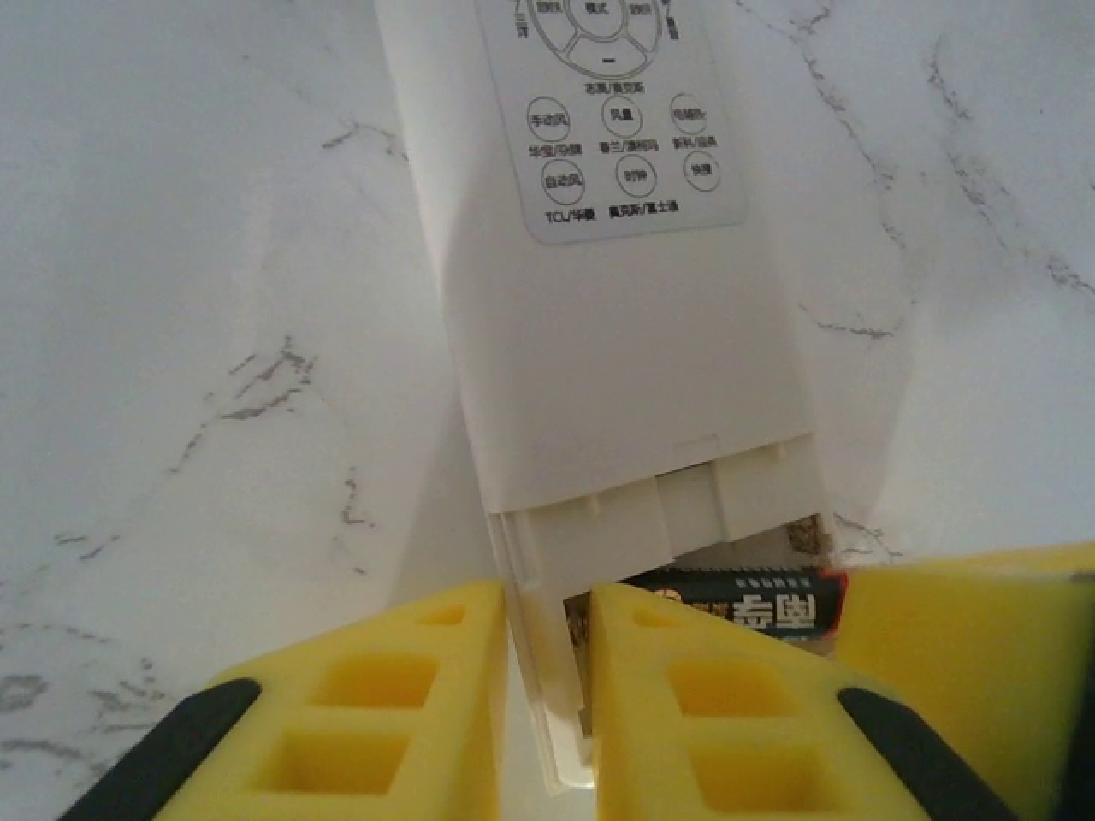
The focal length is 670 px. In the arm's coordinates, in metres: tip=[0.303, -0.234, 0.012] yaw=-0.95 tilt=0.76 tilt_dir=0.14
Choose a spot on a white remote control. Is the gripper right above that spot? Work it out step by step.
White remote control: at (633, 394)
Spot straight below the gripper: (552, 616)
Error right in the picture ≈ 0.006 m
Error up in the picture ≈ 0.030 m
Picture right, in the arm's axes = (cos(yaw), sin(yaw)) = (cos(-0.95), sin(-0.95)) = (0.582, -0.813)
Picture up, in the arm's axes = (-sin(yaw), cos(yaw)) = (0.813, 0.582)
Move = error right × picture right + error up × picture up = 0.006 × (0.582, -0.813) + 0.030 × (0.813, 0.582) = (0.028, 0.013) m
Target = tip + move = (0.303, -0.234) + (0.028, 0.013) = (0.331, -0.221) m
Distance to move = √(0.028² + 0.013²) = 0.031 m
Lined up (within 0.02 m)? 0.031 ≥ 0.02, so no
